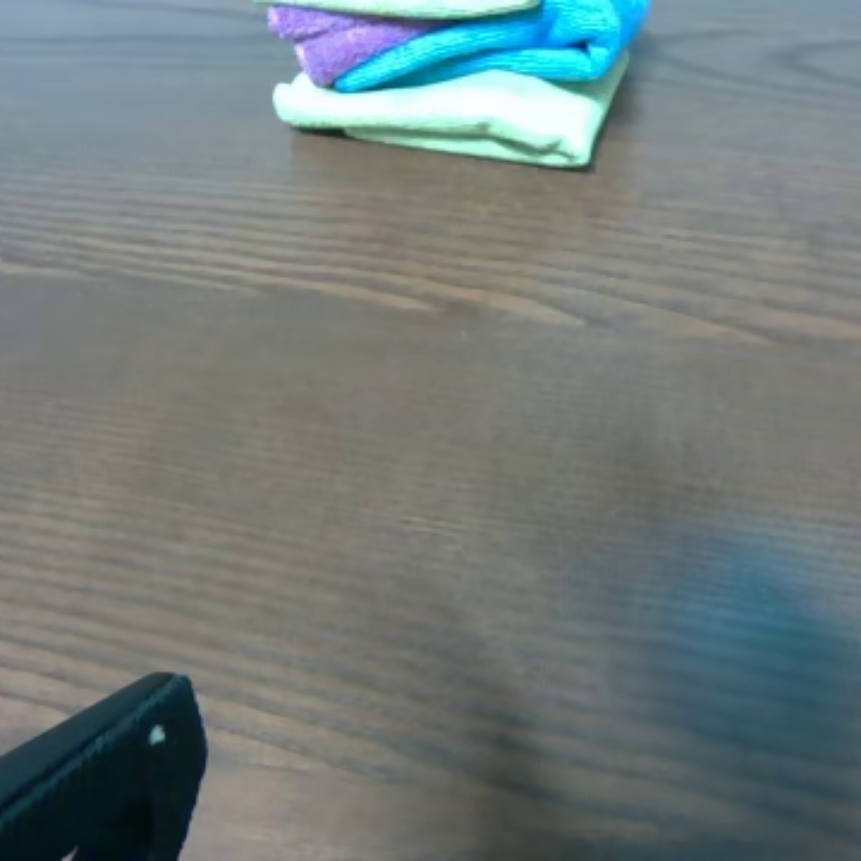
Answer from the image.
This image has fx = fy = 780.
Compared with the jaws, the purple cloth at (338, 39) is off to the left.
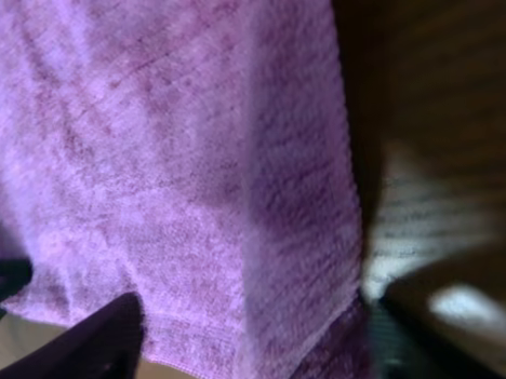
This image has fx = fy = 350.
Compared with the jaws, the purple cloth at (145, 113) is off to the left.
